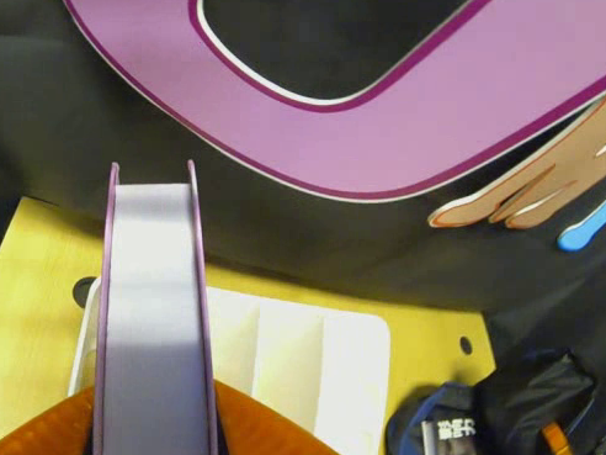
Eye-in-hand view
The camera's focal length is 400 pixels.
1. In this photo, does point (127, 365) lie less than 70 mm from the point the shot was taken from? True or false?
False.
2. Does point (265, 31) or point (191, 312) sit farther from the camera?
point (265, 31)
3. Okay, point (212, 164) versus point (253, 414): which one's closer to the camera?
point (253, 414)
